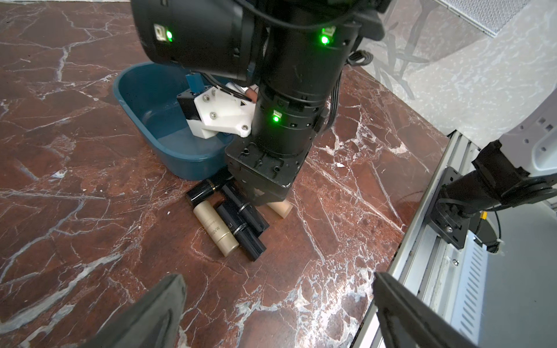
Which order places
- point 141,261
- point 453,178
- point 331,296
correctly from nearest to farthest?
point 141,261 → point 331,296 → point 453,178

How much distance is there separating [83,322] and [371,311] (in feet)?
0.973

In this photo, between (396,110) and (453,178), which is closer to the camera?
(453,178)

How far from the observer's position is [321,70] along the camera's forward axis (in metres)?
0.122

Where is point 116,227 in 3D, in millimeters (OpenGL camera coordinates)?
(-173, -55, -210)

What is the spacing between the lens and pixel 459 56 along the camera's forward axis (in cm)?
52.4

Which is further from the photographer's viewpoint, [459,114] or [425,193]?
[459,114]

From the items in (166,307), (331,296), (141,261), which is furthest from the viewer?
(331,296)

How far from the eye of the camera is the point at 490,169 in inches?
12.51

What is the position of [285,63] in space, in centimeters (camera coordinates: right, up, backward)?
(0.5, 6.5, -12.3)

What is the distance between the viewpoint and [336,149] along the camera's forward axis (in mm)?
385

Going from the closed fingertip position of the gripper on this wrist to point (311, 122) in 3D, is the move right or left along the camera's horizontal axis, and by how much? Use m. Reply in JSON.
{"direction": "right", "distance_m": 0.028}

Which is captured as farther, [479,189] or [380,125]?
[380,125]

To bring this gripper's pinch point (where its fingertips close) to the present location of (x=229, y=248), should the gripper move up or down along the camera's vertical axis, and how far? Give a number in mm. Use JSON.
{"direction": "down", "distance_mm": 28}

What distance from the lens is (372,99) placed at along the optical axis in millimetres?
540

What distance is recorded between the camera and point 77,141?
0.802 feet

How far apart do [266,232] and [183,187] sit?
0.122 metres

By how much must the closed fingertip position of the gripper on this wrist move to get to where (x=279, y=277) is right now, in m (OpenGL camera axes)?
(0.003, -0.067, -0.138)

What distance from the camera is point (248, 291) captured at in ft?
0.706

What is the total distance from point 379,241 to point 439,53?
0.565 m

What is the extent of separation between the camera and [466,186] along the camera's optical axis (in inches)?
13.83

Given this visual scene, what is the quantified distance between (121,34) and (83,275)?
0.405 metres

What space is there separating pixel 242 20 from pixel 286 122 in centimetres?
6.8

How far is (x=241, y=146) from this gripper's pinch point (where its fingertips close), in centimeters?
11.5

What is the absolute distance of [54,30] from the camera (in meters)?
0.327

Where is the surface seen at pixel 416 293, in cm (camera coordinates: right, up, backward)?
(19.5, -15.8, -27.3)

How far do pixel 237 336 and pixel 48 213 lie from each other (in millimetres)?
225
